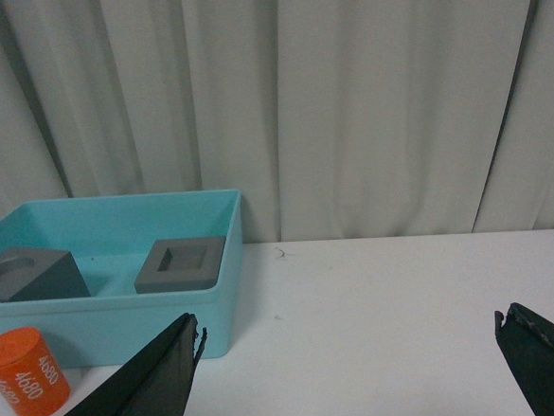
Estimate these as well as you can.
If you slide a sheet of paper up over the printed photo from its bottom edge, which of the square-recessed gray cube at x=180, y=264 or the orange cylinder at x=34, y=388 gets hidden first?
the orange cylinder
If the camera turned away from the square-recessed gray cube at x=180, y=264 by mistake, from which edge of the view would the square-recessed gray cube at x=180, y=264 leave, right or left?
left
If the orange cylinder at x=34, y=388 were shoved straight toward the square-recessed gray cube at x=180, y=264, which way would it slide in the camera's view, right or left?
right
